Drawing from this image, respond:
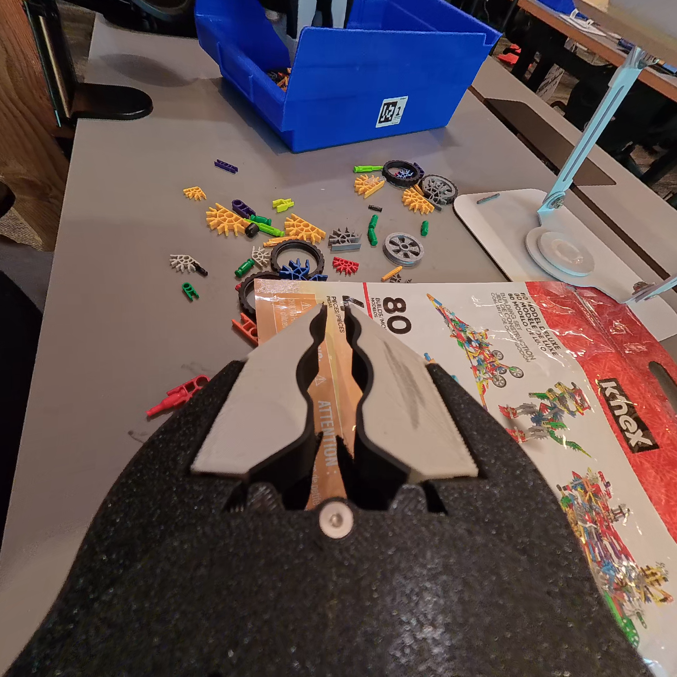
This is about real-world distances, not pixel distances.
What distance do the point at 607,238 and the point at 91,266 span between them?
536 mm

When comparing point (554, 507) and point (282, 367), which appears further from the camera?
point (282, 367)

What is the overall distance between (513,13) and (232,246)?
2741mm

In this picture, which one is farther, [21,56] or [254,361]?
[21,56]

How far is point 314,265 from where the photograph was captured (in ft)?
0.80

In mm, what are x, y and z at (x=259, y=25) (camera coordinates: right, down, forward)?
(-100, -399, 361)

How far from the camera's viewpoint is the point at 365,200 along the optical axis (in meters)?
0.30

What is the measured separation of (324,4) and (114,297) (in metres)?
0.39

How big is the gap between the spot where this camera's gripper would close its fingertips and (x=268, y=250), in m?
0.12

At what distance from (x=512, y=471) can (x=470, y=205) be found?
342 millimetres

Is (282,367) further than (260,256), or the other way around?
(260,256)

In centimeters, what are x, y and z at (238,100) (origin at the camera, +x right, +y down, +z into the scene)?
(-12.5, -30.0, 35.7)

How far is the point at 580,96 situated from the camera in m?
1.56

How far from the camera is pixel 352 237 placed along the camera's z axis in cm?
26.0

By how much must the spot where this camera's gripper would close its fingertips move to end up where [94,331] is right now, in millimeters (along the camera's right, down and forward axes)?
(-156, 10, 29)

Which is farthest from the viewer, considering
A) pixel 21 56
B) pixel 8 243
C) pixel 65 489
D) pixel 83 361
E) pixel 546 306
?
pixel 21 56

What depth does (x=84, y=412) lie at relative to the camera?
158 mm

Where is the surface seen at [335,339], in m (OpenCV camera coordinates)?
(-0.002, 0.001, 0.198)

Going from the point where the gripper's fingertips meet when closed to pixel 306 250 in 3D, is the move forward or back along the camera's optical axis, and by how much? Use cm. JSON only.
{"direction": "forward", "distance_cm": 9.7}

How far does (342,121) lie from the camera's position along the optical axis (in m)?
0.32

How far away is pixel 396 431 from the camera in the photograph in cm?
7.3

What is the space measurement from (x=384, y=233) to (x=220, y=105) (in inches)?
10.42

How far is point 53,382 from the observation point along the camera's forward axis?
6.39 inches

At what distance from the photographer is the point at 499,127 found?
463mm

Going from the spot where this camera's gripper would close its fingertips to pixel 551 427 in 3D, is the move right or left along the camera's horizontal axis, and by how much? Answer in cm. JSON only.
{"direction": "right", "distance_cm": 14.8}

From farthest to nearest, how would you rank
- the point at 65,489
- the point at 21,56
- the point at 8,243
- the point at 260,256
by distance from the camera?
the point at 21,56, the point at 8,243, the point at 260,256, the point at 65,489

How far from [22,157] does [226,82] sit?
479mm
